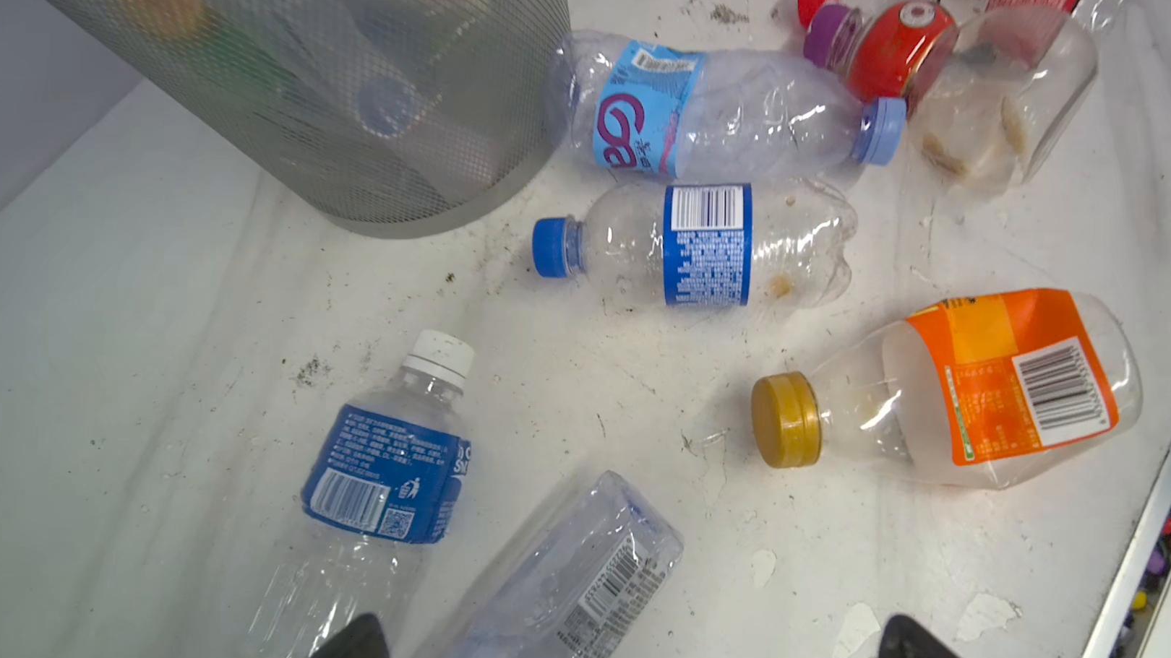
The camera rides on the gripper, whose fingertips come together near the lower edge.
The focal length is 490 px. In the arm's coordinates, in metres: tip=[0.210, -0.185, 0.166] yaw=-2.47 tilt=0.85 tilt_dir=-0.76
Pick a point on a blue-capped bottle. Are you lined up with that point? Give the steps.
Blue-capped bottle: at (681, 243)
Where the gripper would land, going straight down: (681, 603)
Error right in the picture ≈ 0.009 m
Error up in the picture ≈ 0.148 m
Picture right, in the arm's axes = (cos(yaw), sin(yaw)) = (cos(-2.47), sin(-2.47)) = (-0.783, -0.622)
Picture up, in the arm's axes = (-sin(yaw), cos(yaw)) = (0.622, -0.783)
Move = error right × picture right + error up × picture up = 0.009 × (-0.783, -0.622) + 0.148 × (0.622, -0.783) = (0.085, -0.121) m
Goal = tip + move = (0.210, -0.185) + (0.085, -0.121) = (0.295, -0.306) m
Distance to move = √(0.085² + (-0.121)²) = 0.148 m
Lined up (within 0.02 m)? 0.148 ≥ 0.02, so no
